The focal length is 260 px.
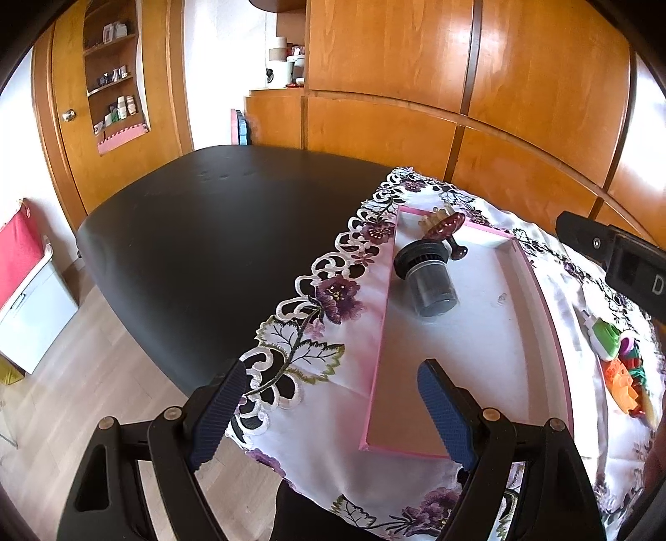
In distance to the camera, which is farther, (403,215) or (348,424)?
(403,215)

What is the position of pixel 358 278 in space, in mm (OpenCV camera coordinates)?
(29, -13, 274)

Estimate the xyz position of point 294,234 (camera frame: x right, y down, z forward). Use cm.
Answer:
(-4.7, -7.4, 33.0)

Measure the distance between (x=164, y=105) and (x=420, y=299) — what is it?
75.47 inches

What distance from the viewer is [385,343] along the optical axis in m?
0.216

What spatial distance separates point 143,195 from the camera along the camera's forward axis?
45.4 centimetres

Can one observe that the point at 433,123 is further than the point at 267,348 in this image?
Yes

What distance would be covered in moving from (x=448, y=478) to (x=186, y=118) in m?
2.075

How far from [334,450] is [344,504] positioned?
0.162ft

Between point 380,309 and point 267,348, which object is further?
point 380,309

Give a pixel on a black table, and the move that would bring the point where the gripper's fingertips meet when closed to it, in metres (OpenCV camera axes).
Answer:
(208, 233), offset (-0.177, -0.118, 0.206)

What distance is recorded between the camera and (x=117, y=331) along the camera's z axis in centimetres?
90.6

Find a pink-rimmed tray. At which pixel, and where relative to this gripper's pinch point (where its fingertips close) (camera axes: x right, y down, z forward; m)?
(482, 341), offset (0.150, 0.015, 0.087)

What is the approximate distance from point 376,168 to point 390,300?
0.385 m

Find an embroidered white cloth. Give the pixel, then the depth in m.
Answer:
(316, 333), 0.224 m

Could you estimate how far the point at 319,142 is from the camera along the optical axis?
23.55 inches

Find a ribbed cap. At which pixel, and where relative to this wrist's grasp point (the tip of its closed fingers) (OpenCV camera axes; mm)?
(416, 254), offset (81, -69, 101)

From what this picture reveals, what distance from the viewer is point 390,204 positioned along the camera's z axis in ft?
1.273

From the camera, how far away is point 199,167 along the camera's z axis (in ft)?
1.786

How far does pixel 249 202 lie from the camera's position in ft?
1.304

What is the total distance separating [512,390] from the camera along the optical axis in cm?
18.0
